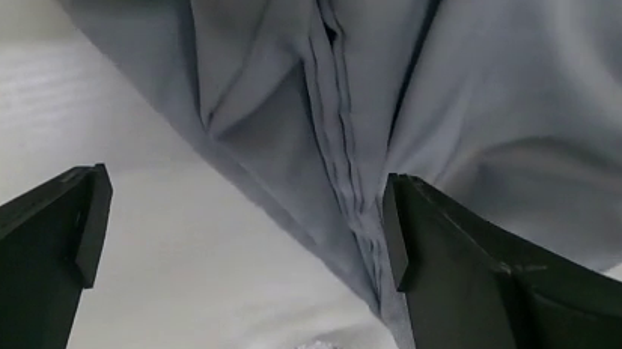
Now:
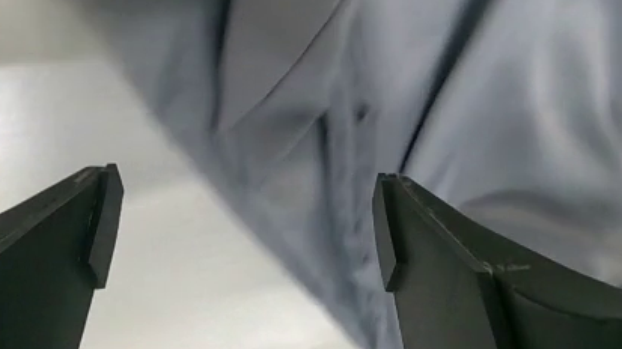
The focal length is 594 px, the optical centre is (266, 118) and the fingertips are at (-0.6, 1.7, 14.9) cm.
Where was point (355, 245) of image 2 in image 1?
[350, 194]
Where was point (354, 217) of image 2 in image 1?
[344, 160]
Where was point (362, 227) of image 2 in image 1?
[354, 173]
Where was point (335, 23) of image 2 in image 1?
out of view
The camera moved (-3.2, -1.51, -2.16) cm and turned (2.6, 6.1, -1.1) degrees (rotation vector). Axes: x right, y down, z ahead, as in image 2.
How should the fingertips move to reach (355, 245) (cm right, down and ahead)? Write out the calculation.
Match in image 1: (350, 194)
Lens distortion: small
Without the rotation = (350, 194) rotated by (-2.6, -6.1, 1.1) degrees = (285, 222)
Parallax in x = 285 - 355 = -70 px
Pixels from centre = 285 - 266 = 19 px
Depth = (focal length * move right - pixels from centre * move ahead) / parallax = (594 * (-3.2) - 19 * (-2.16)) / (-70) = (-1900.8 - (-41.04)) / (-70) = -1859.76 / (-70) = 26.6 cm
Right of the camera = (x - centre x) * depth / focal length = (355 - 266) * 26.6 / 594 = 4.0 cm
Down from the camera = (y - centre y) * depth / focal length = (245 - 118) * 26.6 / 594 = 5.7 cm
From the fingertips = (right, down, depth) - fingertips = (4.0, 5.7, 26.6) - (-0.6, 1.7, 14.9) = (4.6, 4.0, 11.7) cm
Would closing now pinch that exact spot? no
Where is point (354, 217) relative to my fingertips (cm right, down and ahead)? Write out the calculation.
Match in image 1: (344, 160)
Lens distortion: small
Without the rotation = (344, 160) rotated by (-2.6, -6.1, 1.1) degrees = (279, 188)
Parallax in x = 279 - 354 = -75 px
Pixels from centre = 279 - 266 = 13 px
Depth = (focal length * move right - pixels from centre * move ahead) / parallax = (594 * (-3.2) - 13 * (-2.16)) / (-75) = (-1900.8 - (-28.08)) / (-75) = -1872.72 / (-75) = 25.0 cm
Right of the camera = (x - centre x) * depth / focal length = (354 - 266) * 25.0 / 594 = 3.7 cm
Down from the camera = (y - centre y) * depth / focal length = (217 - 118) * 25.0 / 594 = 4.2 cm
From the fingertips = (right, down, depth) - fingertips = (3.7, 4.2, 25.0) - (-0.6, 1.7, 14.9) = (4.3, 2.5, 10.1) cm
Would closing now pinch that exact spot? no
